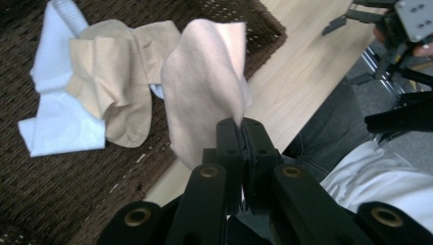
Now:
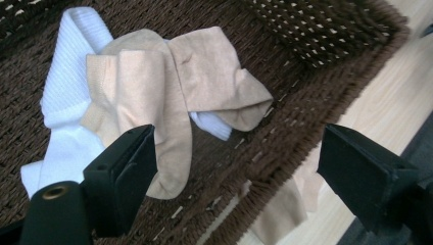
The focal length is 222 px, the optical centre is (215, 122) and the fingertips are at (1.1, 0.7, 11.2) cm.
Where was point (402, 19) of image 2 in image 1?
[282, 28]
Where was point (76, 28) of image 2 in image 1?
[58, 15]
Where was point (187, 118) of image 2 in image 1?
[147, 89]
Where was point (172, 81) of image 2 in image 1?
[135, 60]
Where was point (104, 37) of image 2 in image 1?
[81, 23]
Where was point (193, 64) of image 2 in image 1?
[152, 48]
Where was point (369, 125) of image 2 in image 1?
[286, 98]
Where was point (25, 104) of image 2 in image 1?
[16, 74]
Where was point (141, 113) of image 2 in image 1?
[112, 83]
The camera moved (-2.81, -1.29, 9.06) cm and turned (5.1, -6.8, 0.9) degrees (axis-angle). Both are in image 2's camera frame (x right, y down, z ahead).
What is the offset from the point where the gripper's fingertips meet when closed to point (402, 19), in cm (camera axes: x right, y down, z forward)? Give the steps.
In image 1: (282, 28)
Lens distortion: small
Corrected for the turn = (282, 28) rotated by (-5.1, 6.8, -0.9) degrees = (308, 46)
Disparity in x = 308 - 402 = -94 px
Pixels from centre = 308 - 215 = 93 px
Depth = (focal length * move right - pixels from centre * move ahead) / disparity = (222 * (-2.81) - 93 * 9.06) / (-94) = (-623.82 - 842.58) / (-94) = -1466.4 / (-94) = 15.6 cm
Right of the camera ~ 13.3 cm
Down from the camera ~ -7.3 cm
Offset = (right, down, depth) - fingertips = (13.3, -7.3, 15.6) - (1.1, 0.7, 11.2) = (12.2, -8.0, 4.4) cm
Is that point where the fingertips would close? no
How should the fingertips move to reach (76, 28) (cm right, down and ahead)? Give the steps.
In image 1: (58, 15)
Lens distortion: small
Corrected for the turn = (58, 15) rotated by (-5.1, 6.8, -0.9) degrees = (98, 47)
Disparity in x = 98 - 76 = 22 px
Pixels from centre = 98 - 215 = -117 px
Depth = (focal length * move right - pixels from centre * move ahead) / disparity = (222 * (-2.81) - (-117) * 9.06) / 22 = (-623.82 - (-1060.02)) / 22 = 436.2 / 22 = 19.8 cm
Right of the camera ~ -12.6 cm
Down from the camera ~ -8.5 cm
Offset = (right, down, depth) - fingertips = (-12.6, -8.5, 19.8) - (1.1, 0.7, 11.2) = (-13.7, -9.2, 8.6) cm
Is that point where the fingertips would close? no
